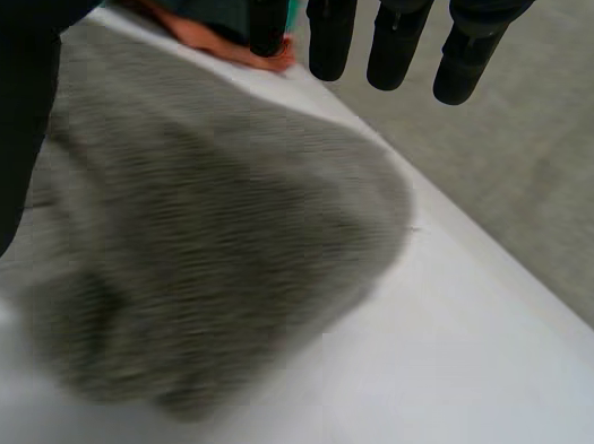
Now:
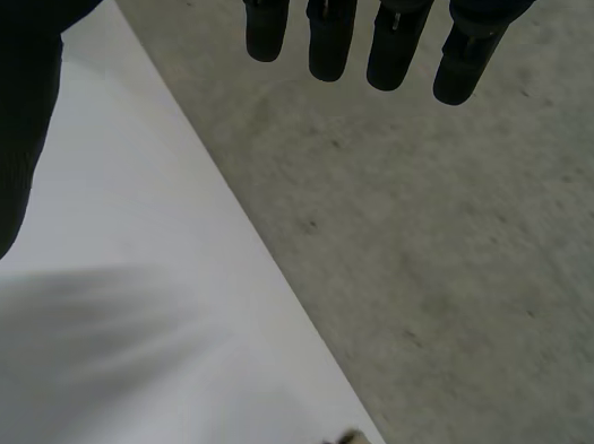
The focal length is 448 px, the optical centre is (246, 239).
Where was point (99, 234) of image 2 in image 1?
[516, 396]
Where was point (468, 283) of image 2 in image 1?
out of view
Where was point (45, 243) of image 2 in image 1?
[503, 434]
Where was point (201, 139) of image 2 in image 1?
[470, 216]
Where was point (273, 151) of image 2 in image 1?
[570, 215]
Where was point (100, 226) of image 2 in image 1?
[509, 385]
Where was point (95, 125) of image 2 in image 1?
[428, 256]
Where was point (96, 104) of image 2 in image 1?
[412, 229]
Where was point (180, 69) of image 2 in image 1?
[427, 149]
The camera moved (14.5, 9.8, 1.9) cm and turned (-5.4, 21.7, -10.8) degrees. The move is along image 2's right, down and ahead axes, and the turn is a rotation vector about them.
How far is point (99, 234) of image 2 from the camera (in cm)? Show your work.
Same point in image 1: (516, 396)
Lens distortion: small
Corrected for the turn = (516, 396) rotated by (5.4, -21.7, 10.8) degrees = (292, 360)
Shift in x = 292 - 99 = 193 px
Pixels from centre = 292 - 246 = 46 px
Depth = (focal length · move right - pixels from centre · move ahead) / shift = (448 · 14.5 - 46 · 1.9) / 193 = (6496 - 87.4) / 193 = 6408.6 / 193 = 33.2 cm
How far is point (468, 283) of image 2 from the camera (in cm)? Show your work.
Same point in image 1: out of view, so can't triangulate
Estimated depth ≈ 57.6 cm
